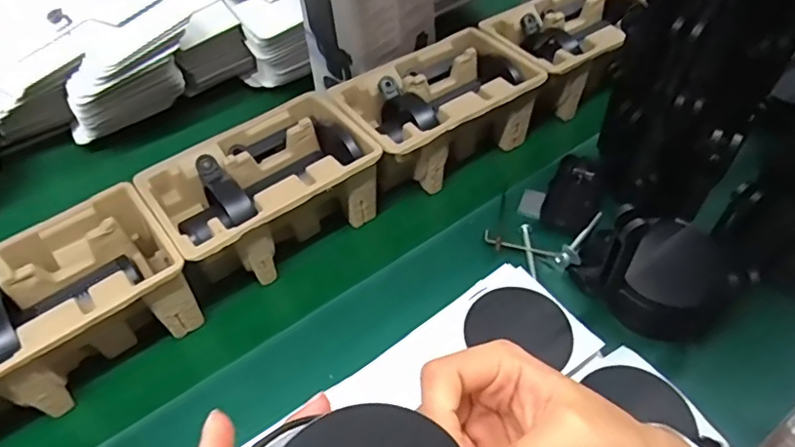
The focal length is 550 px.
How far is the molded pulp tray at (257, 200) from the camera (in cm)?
60.6
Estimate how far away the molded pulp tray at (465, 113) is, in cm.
67.9
